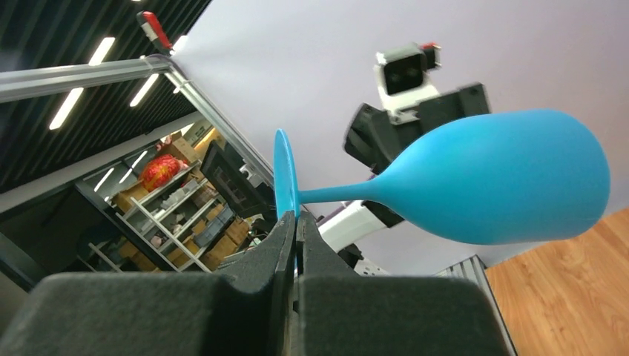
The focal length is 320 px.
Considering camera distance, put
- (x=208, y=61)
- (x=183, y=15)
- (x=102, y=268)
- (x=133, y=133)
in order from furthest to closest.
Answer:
(x=133, y=133), (x=102, y=268), (x=183, y=15), (x=208, y=61)

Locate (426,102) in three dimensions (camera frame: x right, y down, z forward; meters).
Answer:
(0.113, -0.072, 0.312)

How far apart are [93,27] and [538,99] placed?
110.14 inches

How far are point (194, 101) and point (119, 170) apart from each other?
4347 millimetres

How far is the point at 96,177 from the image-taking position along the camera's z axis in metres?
4.177

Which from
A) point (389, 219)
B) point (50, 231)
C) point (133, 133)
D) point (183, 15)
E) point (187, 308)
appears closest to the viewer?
point (187, 308)

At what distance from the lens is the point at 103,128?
3.857 metres

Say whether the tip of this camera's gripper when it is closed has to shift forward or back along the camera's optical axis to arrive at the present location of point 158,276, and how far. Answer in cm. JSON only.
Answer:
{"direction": "back", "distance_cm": 11.6}

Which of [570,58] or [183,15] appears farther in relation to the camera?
[183,15]

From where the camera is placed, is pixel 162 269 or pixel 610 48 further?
pixel 162 269

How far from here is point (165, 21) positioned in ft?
9.707

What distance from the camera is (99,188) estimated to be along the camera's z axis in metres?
4.144

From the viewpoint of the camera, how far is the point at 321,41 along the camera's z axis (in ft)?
2.355

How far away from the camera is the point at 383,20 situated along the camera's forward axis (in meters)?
0.672

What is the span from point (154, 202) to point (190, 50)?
4026mm

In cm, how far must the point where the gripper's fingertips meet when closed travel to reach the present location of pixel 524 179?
11.3

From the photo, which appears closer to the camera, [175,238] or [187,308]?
[187,308]

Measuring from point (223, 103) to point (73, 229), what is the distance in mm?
4325

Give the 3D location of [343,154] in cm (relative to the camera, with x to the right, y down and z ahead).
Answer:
(8.3, -5.5, 81.8)

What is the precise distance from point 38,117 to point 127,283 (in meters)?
3.585

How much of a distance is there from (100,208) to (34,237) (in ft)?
2.370

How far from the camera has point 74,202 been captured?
4113 mm

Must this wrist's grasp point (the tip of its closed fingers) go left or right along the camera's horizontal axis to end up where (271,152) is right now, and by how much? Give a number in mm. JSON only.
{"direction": "left", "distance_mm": 101}

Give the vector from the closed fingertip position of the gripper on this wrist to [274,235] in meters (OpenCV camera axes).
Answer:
(-0.007, 0.001, -0.040)

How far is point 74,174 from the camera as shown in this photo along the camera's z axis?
389.0cm

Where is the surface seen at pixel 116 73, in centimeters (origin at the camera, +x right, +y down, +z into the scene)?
(-39.8, -20.9, 64.6)

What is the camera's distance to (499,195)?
0.519ft
